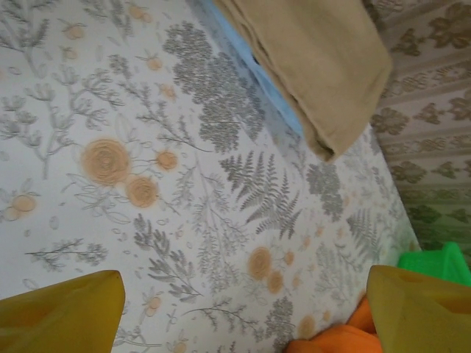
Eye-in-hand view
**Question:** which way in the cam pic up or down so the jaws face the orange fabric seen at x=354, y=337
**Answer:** down

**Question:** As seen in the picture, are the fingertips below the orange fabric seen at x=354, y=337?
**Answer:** no

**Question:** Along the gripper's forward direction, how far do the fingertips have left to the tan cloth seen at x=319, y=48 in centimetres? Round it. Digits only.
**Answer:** 27

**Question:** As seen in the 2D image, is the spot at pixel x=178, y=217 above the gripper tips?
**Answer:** yes

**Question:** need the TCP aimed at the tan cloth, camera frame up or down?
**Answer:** up

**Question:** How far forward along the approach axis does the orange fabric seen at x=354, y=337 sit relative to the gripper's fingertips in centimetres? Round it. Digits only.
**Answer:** 21

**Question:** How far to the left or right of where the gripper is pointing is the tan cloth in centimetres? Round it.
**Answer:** 9 to the right

